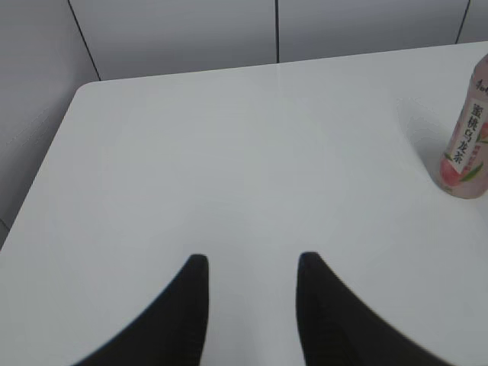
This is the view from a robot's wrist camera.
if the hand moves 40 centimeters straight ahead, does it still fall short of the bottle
no
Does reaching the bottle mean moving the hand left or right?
right
